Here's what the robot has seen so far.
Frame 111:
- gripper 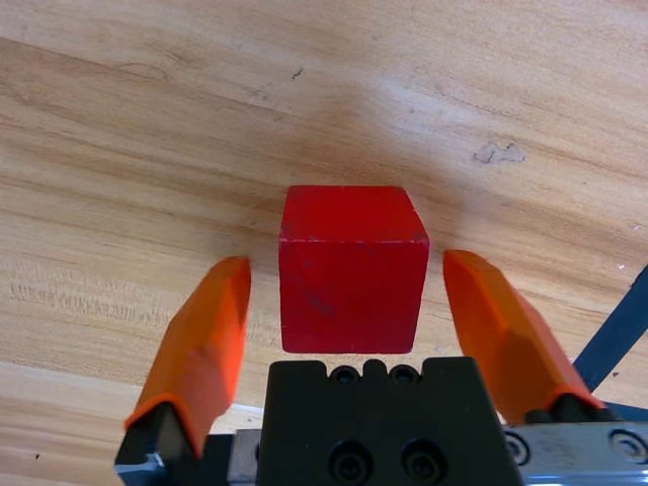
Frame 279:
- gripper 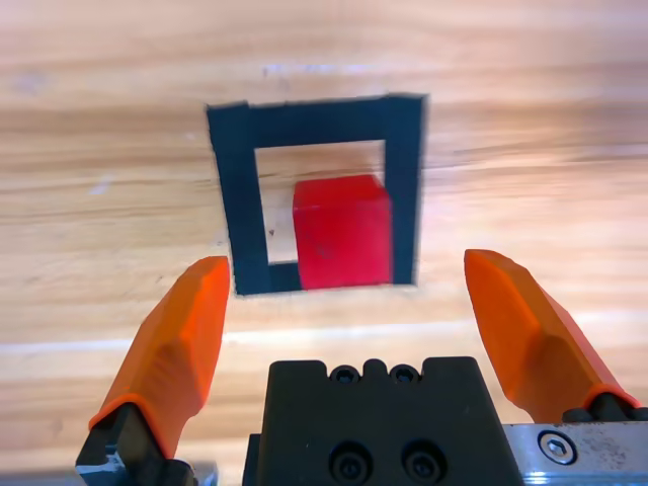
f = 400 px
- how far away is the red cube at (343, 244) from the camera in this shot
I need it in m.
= 0.17
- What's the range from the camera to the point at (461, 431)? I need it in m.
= 0.06
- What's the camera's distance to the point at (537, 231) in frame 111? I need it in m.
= 0.15
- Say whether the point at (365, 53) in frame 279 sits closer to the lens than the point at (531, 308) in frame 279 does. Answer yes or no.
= No
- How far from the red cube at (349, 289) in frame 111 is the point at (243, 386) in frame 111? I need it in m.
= 0.11
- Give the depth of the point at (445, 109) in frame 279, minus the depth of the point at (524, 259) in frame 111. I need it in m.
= 0.03
